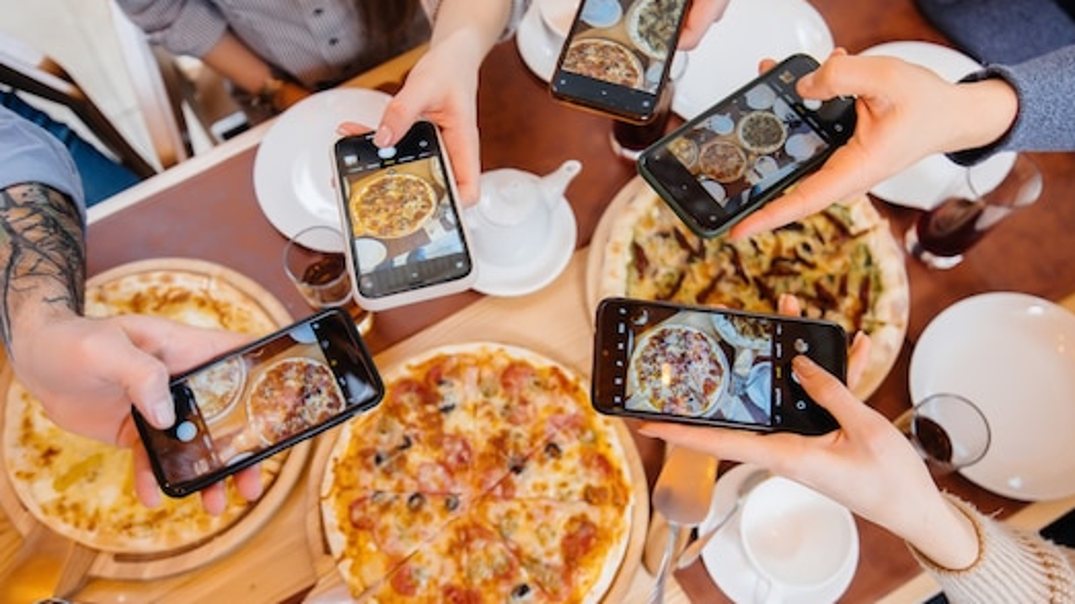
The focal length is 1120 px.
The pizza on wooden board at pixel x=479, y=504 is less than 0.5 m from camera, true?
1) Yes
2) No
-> 2
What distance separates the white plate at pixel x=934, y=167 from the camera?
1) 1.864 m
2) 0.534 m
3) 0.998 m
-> 3
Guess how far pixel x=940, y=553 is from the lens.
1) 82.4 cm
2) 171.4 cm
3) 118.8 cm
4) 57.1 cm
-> 1
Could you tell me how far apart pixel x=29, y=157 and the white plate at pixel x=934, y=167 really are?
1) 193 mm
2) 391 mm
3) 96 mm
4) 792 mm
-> 4
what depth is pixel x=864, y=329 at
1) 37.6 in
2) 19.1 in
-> 1
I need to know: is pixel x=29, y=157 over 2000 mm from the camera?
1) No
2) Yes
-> 1
